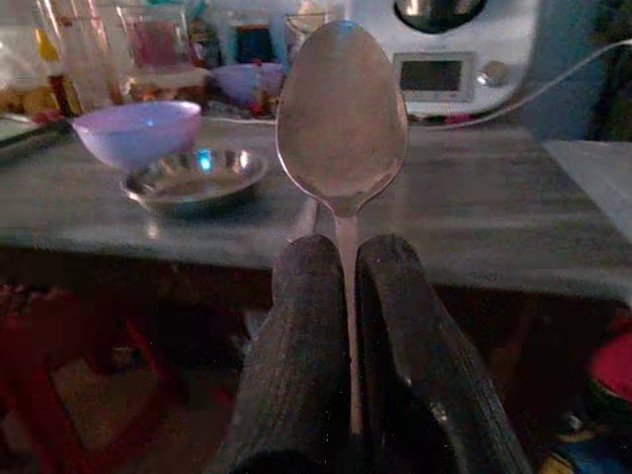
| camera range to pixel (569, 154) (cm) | 50.1 |
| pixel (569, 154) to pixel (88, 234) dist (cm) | 55.8 |
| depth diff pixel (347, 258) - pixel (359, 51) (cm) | -2.3 |
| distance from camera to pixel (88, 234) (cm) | 37.0 |
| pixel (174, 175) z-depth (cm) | 44.4 |
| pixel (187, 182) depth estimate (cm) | 44.0 |
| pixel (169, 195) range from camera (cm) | 41.7 |
